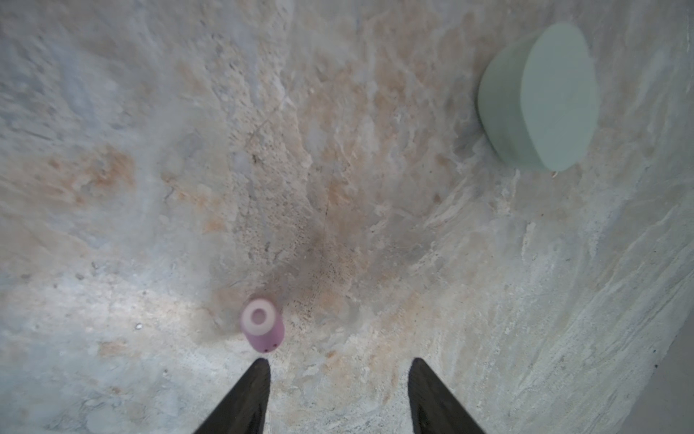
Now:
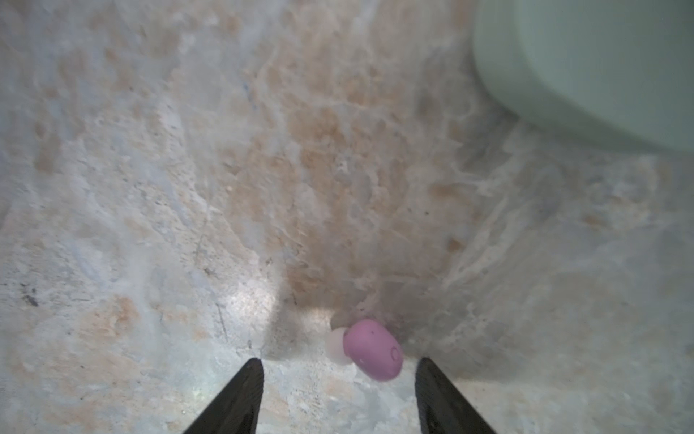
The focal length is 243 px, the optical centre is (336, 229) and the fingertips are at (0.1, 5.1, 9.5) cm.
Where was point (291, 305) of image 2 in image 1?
[322, 214]
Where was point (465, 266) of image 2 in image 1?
[438, 215]
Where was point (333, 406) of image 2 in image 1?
[320, 319]
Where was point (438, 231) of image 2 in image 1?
[432, 186]
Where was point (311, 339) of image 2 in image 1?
[326, 251]
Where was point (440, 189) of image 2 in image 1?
[441, 159]
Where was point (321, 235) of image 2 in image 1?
[366, 162]
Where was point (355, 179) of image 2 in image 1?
[401, 130]
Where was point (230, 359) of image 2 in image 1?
[238, 260]
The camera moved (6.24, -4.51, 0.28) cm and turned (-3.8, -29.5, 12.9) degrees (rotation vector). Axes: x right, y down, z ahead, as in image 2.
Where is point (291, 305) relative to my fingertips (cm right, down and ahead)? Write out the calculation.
Match in image 1: (322, 214)
Lens distortion: small
Corrected for the turn = (322, 214) rotated by (3.8, 29.5, -12.9) degrees = (449, 183)
Disparity in x = 449 − 291 = 158 px
Pixels from centre = 449 − 336 = 113 px
Depth = (focal length × move right − pixels from centre × move ahead) ÷ disparity = (243 × 6.24 − 113 × 0.28) ÷ 158 = (1516.32 − 31.64) ÷ 158 = 1484.68 ÷ 158 = 9.4 cm
Right of the camera ≈ -1.7 cm
Down from the camera ≈ 2.7 cm
From the fingertips = (right, down, depth) − fingertips = (-1.7, 2.7, 9.4) − (0.1, 5.1, 9.5) = (-1.8, -2.4, -0.1) cm
Between the fingers? no
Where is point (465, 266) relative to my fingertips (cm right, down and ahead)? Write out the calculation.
Match in image 1: (438, 215)
Lens distortion: small
Corrected for the turn = (438, 215) rotated by (3.8, 29.5, -12.9) degrees = (639, 134)
Disparity in x = 639 − 465 = 174 px
Pixels from centre = 639 − 336 = 303 px
Depth = (focal length × move right − pixels from centre × move ahead) ÷ disparity = (243 × 6.24 − 303 × 0.28) ÷ 174 = (1516.32 − 84.84) ÷ 174 = 1431.48 ÷ 174 = 8.2 cm
Right of the camera = (x − centre x) × depth ÷ focal length = (465 − 336) × 8.2 ÷ 243 = 4.4 cm
Down from the camera = (y − centre y) × depth ÷ focal length = (266 − 229) × 8.2 ÷ 243 = 1.2 cm
From the fingertips = (right, down, depth) − fingertips = (4.4, 1.2, 8.2) − (0.1, 5.1, 9.5) = (4.3, -3.9, -1.3) cm
Between the fingers? no
